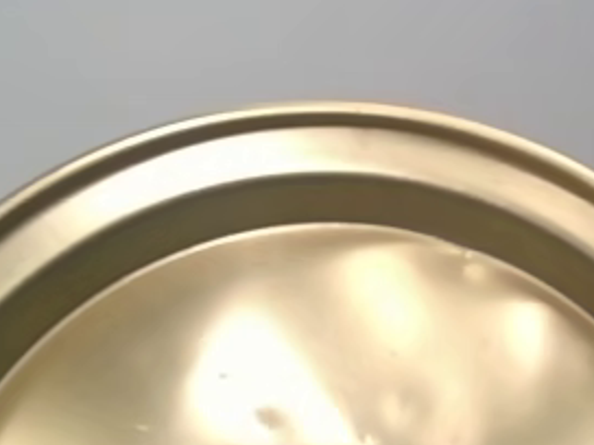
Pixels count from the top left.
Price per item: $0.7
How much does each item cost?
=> $0.7
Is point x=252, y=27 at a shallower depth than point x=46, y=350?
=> No.
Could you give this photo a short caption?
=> A close-up of a shiny golden round object with a raised rim against a plain grey background.
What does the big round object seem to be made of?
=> Shiny metal
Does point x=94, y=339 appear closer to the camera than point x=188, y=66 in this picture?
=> Yes.
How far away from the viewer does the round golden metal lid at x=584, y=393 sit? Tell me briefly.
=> Roughly 13.8 cm from the viewpoint.
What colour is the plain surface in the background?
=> Grey
